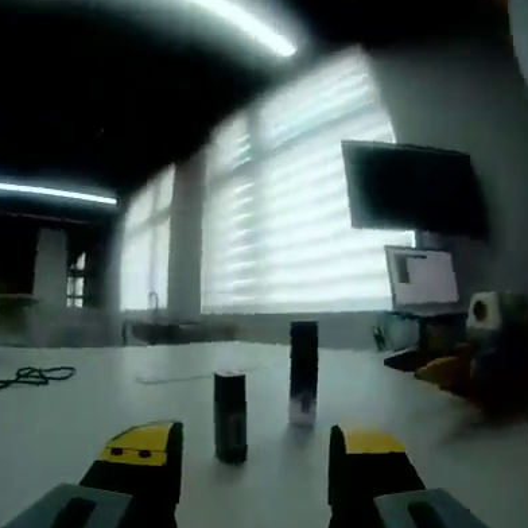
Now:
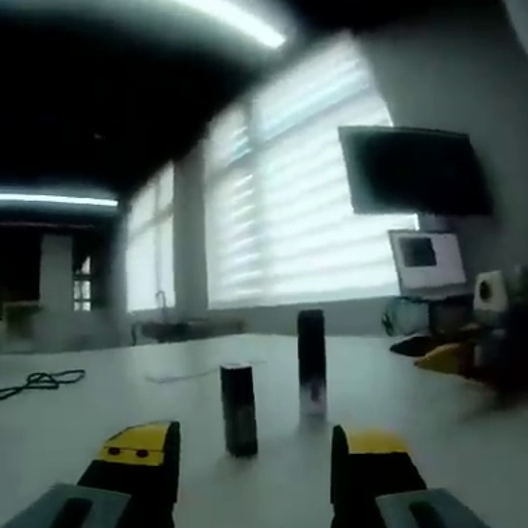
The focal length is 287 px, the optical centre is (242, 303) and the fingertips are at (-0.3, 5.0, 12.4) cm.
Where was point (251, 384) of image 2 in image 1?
[243, 392]
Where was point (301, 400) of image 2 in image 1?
[290, 410]
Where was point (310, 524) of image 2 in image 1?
out of view
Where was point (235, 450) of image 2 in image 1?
[224, 457]
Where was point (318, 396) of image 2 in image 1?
[308, 408]
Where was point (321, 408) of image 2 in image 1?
[310, 420]
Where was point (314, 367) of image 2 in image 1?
[306, 378]
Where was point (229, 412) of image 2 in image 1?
[220, 418]
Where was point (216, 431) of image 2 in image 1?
[206, 437]
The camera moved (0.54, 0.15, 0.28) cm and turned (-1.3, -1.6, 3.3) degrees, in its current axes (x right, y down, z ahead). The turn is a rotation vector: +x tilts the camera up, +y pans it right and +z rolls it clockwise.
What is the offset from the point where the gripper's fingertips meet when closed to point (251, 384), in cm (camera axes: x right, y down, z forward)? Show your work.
Same point in image 1: (243, 392)
Lens distortion: small
Without the rotation = (243, 392) rotated by (1.3, 1.6, -3.3) degrees = (256, 385)
Shift in x = 256 - 251 = 5 px, too small to triangulate
Depth by eye ≈ 22.9 cm
Right of the camera ≈ 0.7 cm
Down from the camera ≈ 6.7 cm
Offset = (right, down, depth) - fingertips = (0.7, 6.7, 22.9) - (-0.3, 5.0, 12.4) = (1.0, 1.7, 10.5) cm
Between the fingers? no
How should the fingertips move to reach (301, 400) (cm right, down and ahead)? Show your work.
Same point in image 1: (290, 410)
Lens distortion: small
Without the rotation = (290, 410) rotated by (1.3, 1.6, -3.3) degrees = (304, 400)
Shift in x = 304 - 301 = 3 px, too small to triangulate
Depth by eye ≈ 30.9 cm
Right of the camera ≈ 6.6 cm
Down from the camera ≈ 11.1 cm
Offset = (right, down, depth) - fingertips = (6.6, 11.1, 30.9) - (-0.3, 5.0, 12.4) = (6.9, 6.1, 18.5) cm
Between the fingers? no
